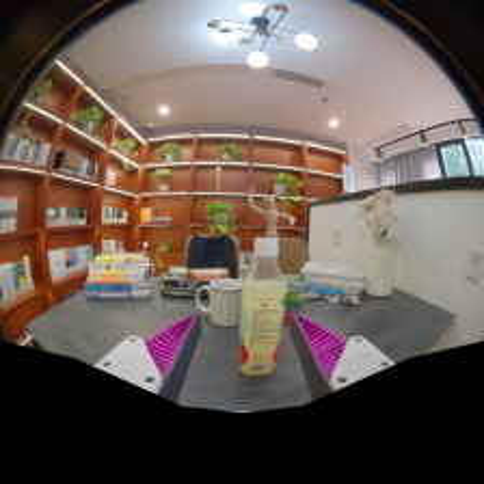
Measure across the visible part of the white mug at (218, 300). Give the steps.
True span: about 10.4 cm
Edges: (218, 279), (218, 323)
Span in the image = 323 - 279 = 44 px
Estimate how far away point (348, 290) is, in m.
0.550
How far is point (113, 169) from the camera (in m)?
1.932
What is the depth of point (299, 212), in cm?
269.7
